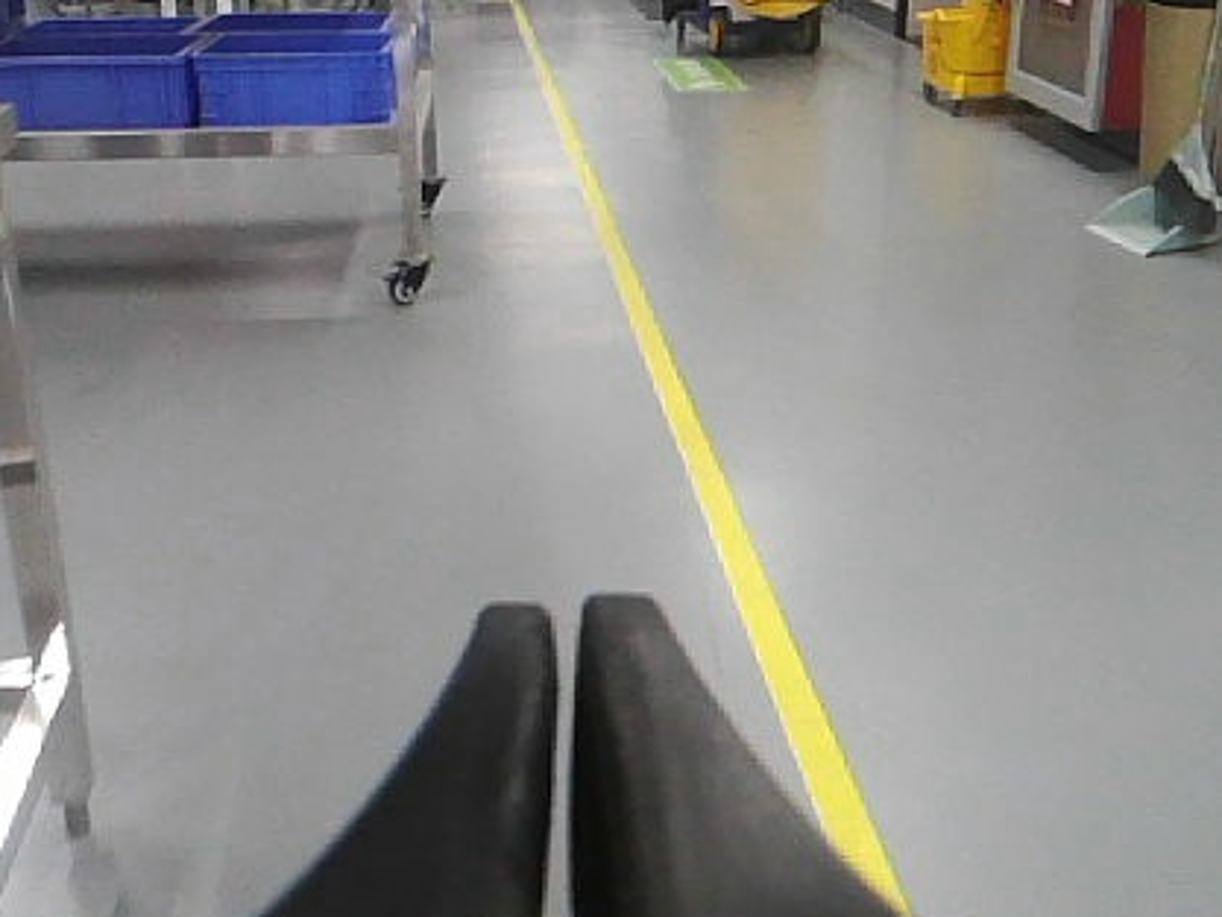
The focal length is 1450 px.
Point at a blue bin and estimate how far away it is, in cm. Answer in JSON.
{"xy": [259, 77], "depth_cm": 307.1}
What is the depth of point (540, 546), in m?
2.115
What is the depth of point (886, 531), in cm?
214.5
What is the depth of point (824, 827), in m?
1.532
